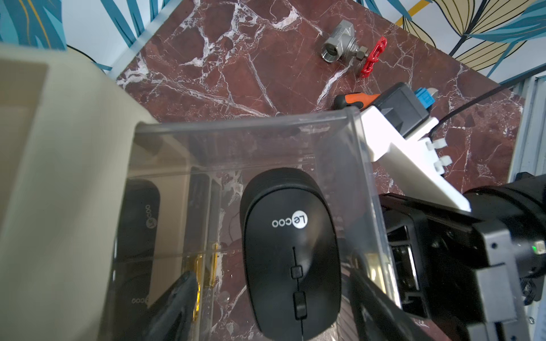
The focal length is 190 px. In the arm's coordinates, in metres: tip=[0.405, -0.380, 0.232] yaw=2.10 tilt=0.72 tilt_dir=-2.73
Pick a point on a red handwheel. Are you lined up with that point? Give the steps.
Red handwheel: pixel (378, 50)
Where the gripper would land, going straight down: (258, 239)
Offset right in the picture ≈ 0.199 m
Offset up in the picture ≈ 0.291 m
Picture right, in the arm's axes = (cos(yaw), sin(yaw)) = (cos(2.10), sin(2.10)) = (-0.505, 0.863)
Picture up, in the arm's axes = (-sin(yaw), cos(yaw)) = (-0.863, -0.505)
Move = offset right × picture right + offset up × picture up = 0.199 × (-0.505, 0.863) + 0.291 × (-0.863, -0.505) = (-0.352, 0.025) m
New position = tip + move = (0.405, -0.380) + (-0.352, 0.025) = (0.053, -0.355) m
Distance to move = √((-0.352)² + 0.025²) = 0.353 m
Lined up (within 0.02 m)? 0.353 ≥ 0.02, so no
